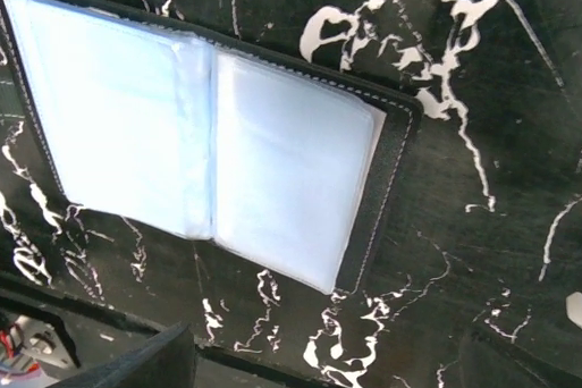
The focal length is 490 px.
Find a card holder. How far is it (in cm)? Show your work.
Position in the image: (212, 140)
Edge pixels: (18, 78), (386, 201)
Size in the image = sqrt((386 - 18)^2 + (201 - 78)^2) = 388 px
Actual size ≈ 16.4 cm
Distance from the camera = focal length * actual size / size in the image = 490 * 16.4 / 388 = 20.7 cm
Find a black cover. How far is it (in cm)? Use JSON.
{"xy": [399, 106], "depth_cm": 16.4}
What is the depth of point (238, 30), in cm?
16.3
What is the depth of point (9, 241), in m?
0.309
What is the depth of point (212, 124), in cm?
18.7
